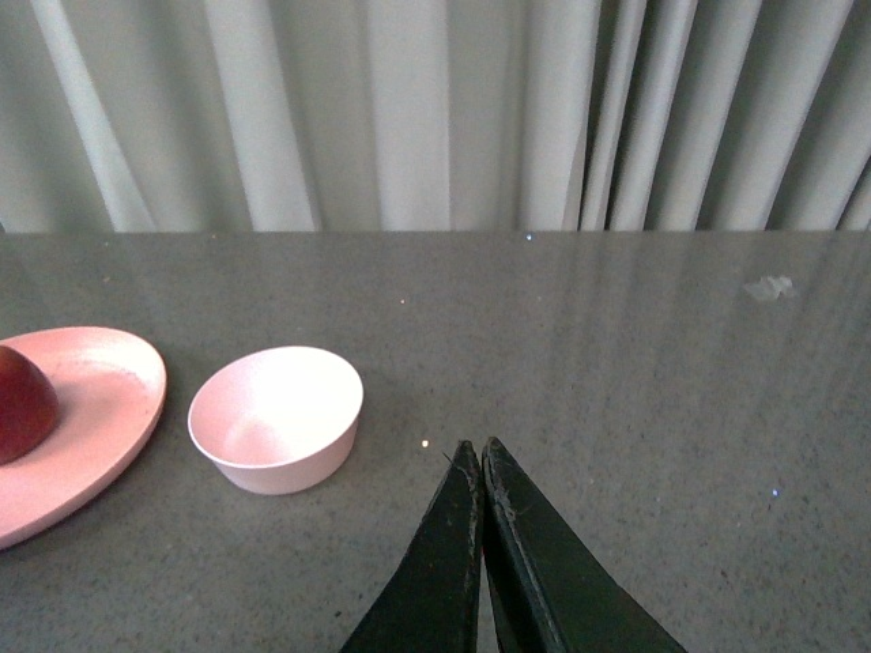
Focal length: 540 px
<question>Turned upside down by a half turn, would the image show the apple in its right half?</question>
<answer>Yes.</answer>
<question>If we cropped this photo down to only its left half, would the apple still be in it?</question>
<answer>Yes.</answer>
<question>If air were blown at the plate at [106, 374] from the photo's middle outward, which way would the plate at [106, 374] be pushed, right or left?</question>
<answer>Left.</answer>
